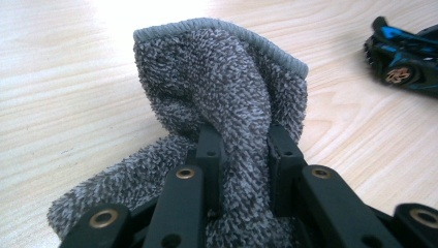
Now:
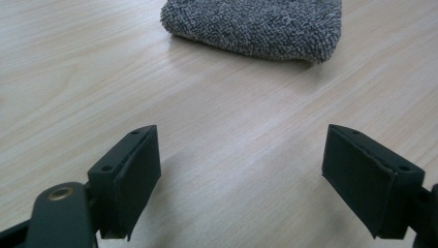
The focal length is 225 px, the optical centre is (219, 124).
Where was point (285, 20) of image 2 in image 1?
out of view
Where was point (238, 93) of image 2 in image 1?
out of view
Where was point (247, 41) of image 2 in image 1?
out of view
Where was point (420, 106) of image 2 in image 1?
out of view
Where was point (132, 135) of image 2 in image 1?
on the gripper
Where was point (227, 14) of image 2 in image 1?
out of view
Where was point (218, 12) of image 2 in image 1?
out of view
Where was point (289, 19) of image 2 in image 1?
out of view
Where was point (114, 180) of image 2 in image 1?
on the gripper
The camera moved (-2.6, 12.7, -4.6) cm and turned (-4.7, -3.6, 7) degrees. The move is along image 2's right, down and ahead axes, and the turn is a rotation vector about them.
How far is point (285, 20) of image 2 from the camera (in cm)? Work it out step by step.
In image 1: out of view, so can't triangulate
Estimated depth ≈ 12.9 cm
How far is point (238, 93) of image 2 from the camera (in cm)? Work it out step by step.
In image 1: out of view, so can't triangulate
Estimated depth ≈ 14.0 cm
